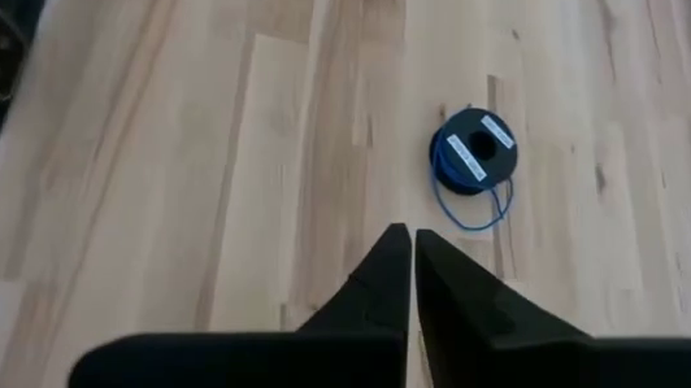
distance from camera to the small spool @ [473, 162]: 34 cm
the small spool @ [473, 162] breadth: 7 cm
